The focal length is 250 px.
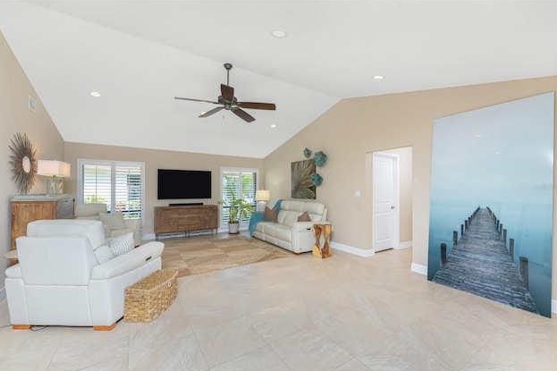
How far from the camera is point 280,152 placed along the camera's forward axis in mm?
7357

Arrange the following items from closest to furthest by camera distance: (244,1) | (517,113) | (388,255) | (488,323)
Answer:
(244,1) < (488,323) < (517,113) < (388,255)

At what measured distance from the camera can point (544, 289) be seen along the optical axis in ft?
8.73

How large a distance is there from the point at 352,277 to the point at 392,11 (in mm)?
3253

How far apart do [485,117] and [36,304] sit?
5.26 meters

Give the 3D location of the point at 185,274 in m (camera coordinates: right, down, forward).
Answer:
(-1.42, 1.36, 3.84)

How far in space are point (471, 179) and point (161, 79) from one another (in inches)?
188

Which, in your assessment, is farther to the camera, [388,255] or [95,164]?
[95,164]

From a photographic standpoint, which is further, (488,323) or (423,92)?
(423,92)

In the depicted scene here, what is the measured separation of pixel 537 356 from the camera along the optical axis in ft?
6.50

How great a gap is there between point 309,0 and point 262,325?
2.87 m

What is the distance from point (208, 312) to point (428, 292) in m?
2.72

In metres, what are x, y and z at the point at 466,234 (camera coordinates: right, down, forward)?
(2.51, 0.66, 3.35)

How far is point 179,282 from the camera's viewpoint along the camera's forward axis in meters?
3.51

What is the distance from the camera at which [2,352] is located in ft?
6.51

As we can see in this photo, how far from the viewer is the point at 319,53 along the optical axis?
288 centimetres

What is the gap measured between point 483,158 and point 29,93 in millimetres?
6434

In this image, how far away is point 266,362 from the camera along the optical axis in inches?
74.9

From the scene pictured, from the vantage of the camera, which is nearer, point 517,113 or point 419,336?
point 419,336

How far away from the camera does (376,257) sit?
15.6ft

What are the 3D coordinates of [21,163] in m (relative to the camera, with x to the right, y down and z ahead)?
(-3.44, -0.30, 3.37)

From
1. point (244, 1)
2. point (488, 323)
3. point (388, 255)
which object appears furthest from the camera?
point (388, 255)

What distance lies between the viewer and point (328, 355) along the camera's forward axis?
6.52 ft
